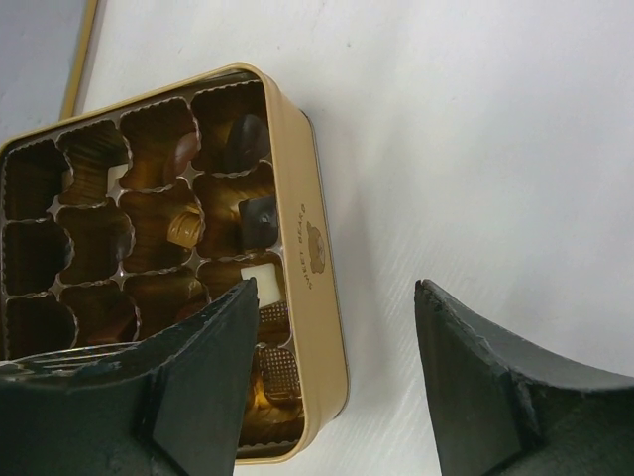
Question: how much to nudge the hand left or right for the gold tin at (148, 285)
[a] right by 0.10 m [b] left by 0.10 m
Answer: b

